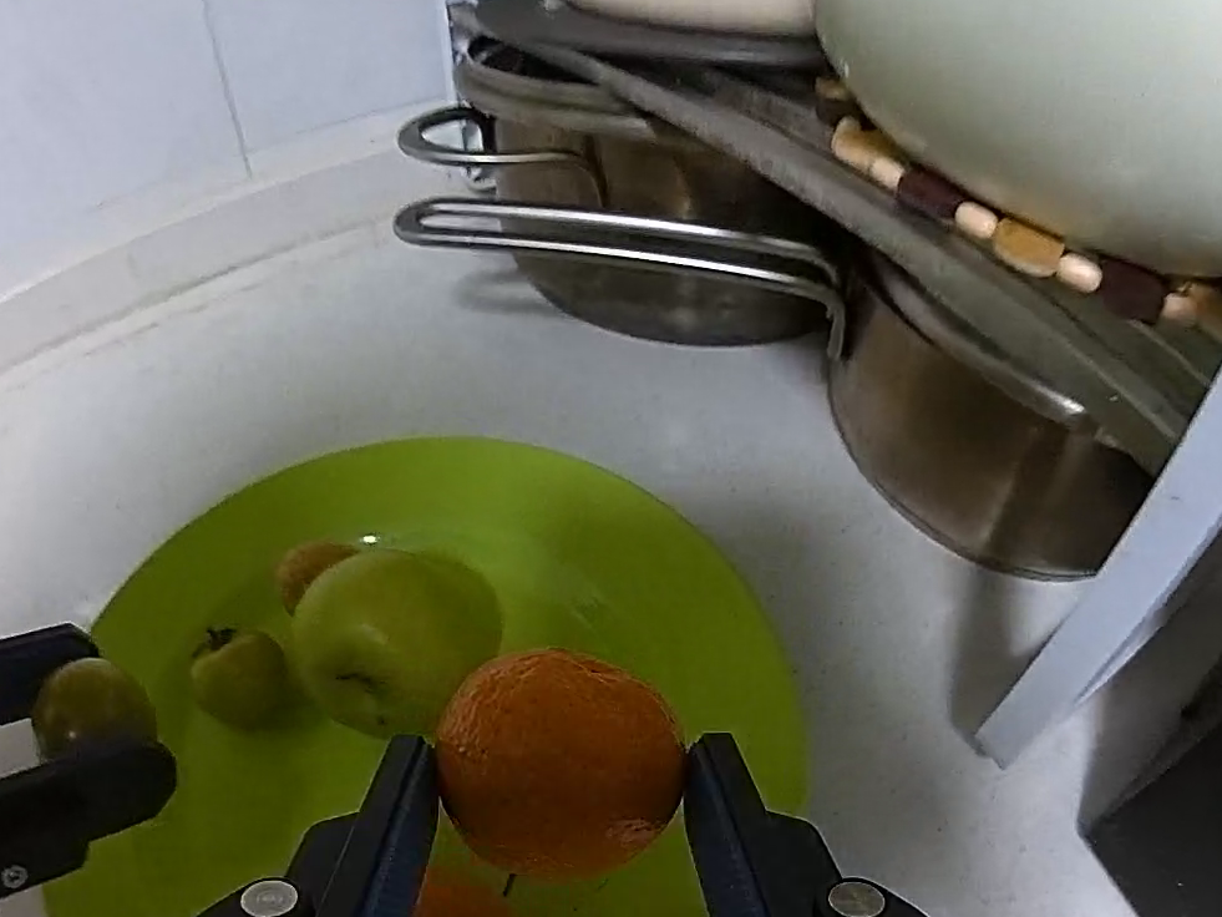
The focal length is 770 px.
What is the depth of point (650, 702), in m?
0.117
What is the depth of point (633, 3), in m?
0.226
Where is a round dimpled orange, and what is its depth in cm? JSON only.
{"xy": [559, 763], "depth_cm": 10.7}
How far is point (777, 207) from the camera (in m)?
0.259
